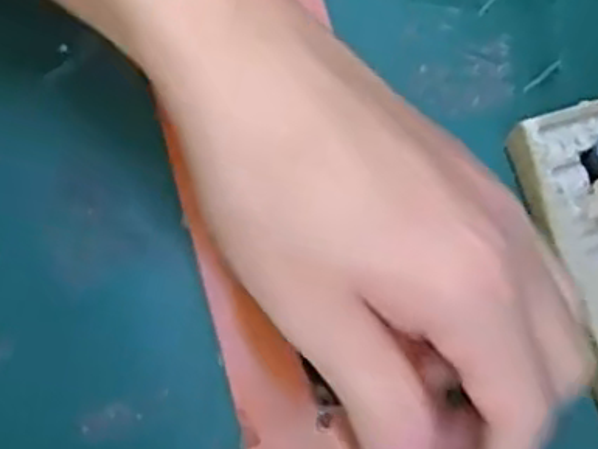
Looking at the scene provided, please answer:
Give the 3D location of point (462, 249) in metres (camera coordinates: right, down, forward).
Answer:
(0.040, 0.006, 0.230)

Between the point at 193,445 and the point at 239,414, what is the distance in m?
0.020

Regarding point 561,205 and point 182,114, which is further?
point 561,205

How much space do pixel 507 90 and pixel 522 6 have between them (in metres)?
0.038

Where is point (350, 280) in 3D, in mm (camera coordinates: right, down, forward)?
(13, 14, 237)

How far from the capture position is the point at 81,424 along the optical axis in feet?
1.116

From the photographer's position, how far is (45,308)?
0.352m

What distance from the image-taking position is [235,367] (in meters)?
0.334

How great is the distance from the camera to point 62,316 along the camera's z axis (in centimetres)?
35.1

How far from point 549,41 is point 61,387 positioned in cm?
22.9

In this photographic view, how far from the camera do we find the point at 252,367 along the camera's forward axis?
0.333 meters

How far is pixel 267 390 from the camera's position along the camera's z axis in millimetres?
330

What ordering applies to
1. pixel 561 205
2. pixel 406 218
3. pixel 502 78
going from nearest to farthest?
1. pixel 406 218
2. pixel 561 205
3. pixel 502 78

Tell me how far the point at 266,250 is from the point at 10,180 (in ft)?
0.528

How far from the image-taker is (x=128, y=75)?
1.230 feet

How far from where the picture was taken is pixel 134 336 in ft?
1.135

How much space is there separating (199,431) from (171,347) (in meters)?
0.032

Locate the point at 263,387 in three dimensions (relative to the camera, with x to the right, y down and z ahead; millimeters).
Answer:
(-12, 57, 330)

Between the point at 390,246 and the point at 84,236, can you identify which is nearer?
the point at 390,246

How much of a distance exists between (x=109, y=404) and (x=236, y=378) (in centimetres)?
4.7

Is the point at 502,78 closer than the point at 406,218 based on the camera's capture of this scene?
No

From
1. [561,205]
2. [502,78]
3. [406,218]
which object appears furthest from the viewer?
[502,78]

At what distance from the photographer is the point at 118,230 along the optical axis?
35.6 cm
